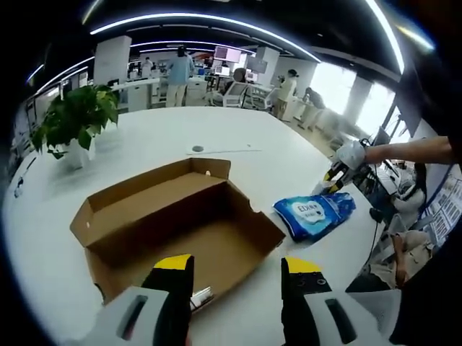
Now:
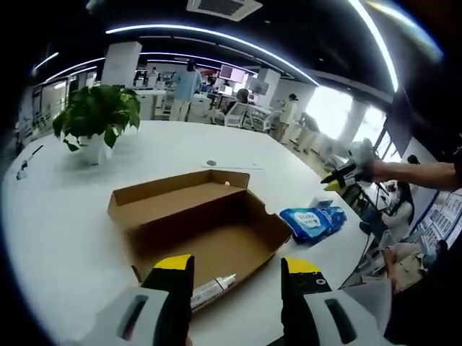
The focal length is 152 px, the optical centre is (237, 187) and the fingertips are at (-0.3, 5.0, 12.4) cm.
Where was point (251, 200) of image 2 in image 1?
[234, 194]
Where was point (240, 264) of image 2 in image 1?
[228, 270]
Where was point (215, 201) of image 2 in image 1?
[194, 196]
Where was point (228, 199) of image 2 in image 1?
[208, 192]
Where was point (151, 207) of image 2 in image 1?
[128, 209]
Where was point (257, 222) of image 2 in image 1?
[243, 221]
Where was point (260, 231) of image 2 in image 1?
[247, 231]
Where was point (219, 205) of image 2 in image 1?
[199, 200]
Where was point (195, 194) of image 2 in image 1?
[174, 189]
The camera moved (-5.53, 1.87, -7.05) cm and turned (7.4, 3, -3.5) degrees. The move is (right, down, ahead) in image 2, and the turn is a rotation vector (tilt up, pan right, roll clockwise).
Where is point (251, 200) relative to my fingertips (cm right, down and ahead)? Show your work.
Match in image 1: (234, 194)
Lens distortion: small
Without the rotation = (234, 194) rotated by (-7.4, -3, 3.5) degrees = (225, 213)
Parallax in x = 225 - 251 = -26 px
Pixels from centre = 225 - 237 = -12 px
Depth = (focal length * move right - pixels from centre * move ahead) / parallax = (152 * (-5.53) - (-12) * (-7.05)) / (-26) = (-840.56 - 84.6) / (-26) = -925.16 / (-26) = 35.6 cm
Right of the camera ~ 3.4 cm
Down from the camera ~ 3.2 cm
Offset = (right, down, depth) - fingertips = (3.4, 3.2, 35.6) - (-0.3, 5.0, 12.4) = (3.7, -1.8, 23.2) cm
Between the fingers? no
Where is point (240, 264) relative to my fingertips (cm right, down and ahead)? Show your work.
Match in image 1: (228, 270)
Lens distortion: too large to triangulate
Depth by eye ~ 29.2 cm
Right of the camera ~ 0.7 cm
Down from the camera ~ 16.3 cm
Offset = (right, down, depth) - fingertips = (0.7, 16.3, 29.2) - (-0.3, 5.0, 12.4) = (1.0, 11.3, 16.8) cm
Between the fingers? no
